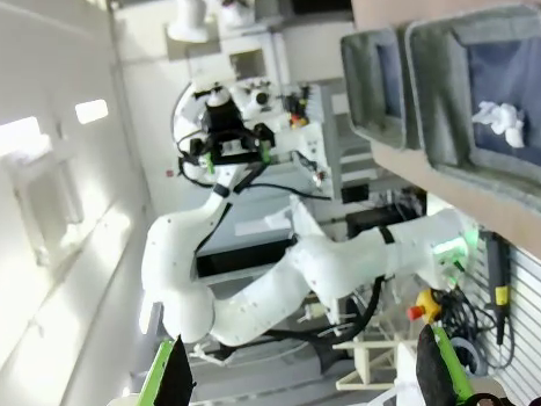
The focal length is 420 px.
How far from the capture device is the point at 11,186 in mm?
2500

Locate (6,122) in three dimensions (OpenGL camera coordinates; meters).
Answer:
(-1.873, 0.602, -2.584)

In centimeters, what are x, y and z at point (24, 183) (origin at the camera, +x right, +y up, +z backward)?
(-176.5, 16.4, -271.0)

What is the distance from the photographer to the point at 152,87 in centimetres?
625.8

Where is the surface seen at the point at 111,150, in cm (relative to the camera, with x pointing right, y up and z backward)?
(-200.3, 68.5, -511.0)

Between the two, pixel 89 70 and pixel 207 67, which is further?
pixel 207 67

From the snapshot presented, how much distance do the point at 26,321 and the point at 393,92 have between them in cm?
248.4

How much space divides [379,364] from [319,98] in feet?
6.12

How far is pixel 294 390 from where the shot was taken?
3822 mm

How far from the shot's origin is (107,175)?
4.72m

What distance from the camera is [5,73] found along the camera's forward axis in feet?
8.61

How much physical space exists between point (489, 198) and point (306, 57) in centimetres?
473.1

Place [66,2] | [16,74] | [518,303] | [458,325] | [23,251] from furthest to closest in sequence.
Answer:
[66,2] → [16,74] → [23,251] → [458,325] → [518,303]

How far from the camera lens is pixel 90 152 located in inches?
169.33

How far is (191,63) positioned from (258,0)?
4.02 meters

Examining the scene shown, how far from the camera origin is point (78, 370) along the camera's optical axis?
2.77 meters

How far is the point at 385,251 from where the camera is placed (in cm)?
92.2

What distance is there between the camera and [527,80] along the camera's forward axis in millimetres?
439

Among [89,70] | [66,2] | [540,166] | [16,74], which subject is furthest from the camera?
[89,70]

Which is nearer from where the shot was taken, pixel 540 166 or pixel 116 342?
pixel 540 166

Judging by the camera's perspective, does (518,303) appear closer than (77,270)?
Yes

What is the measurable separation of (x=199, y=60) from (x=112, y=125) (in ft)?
5.63

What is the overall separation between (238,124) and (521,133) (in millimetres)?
482
